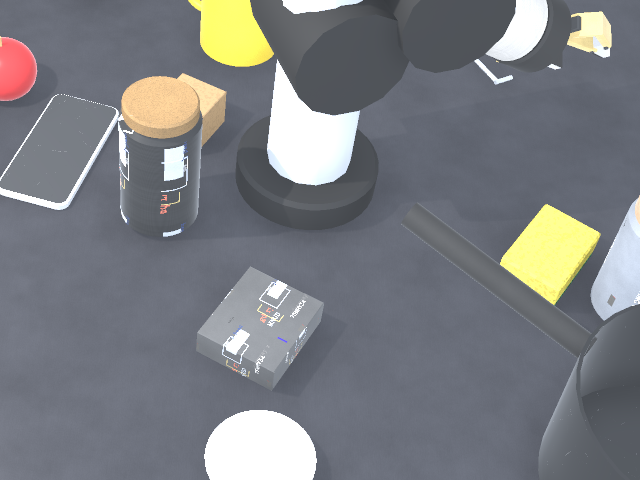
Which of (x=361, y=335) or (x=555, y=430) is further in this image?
(x=361, y=335)

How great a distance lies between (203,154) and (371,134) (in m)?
0.175

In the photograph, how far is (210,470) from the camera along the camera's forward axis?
0.827 metres

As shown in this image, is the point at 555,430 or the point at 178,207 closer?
the point at 555,430

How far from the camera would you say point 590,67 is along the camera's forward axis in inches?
48.74

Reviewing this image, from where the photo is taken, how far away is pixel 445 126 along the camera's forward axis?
114.2 cm

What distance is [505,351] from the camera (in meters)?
0.955

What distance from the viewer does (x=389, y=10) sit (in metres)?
0.880

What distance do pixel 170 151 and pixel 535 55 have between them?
1.117 ft

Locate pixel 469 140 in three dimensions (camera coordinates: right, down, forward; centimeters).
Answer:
(15.4, -10.3, 113.2)

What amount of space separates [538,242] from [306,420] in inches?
11.06

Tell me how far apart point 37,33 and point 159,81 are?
0.299 m

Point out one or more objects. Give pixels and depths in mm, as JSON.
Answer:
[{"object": "jar", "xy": [160, 155], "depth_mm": 912}, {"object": "sponge", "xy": [551, 252], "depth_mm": 997}]

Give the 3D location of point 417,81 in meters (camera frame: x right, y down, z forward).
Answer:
(0.105, -0.171, 1.185)

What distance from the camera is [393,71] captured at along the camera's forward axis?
91.5cm

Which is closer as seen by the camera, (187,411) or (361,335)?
(187,411)

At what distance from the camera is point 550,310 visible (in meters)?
0.832

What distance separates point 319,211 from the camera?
0.999 m
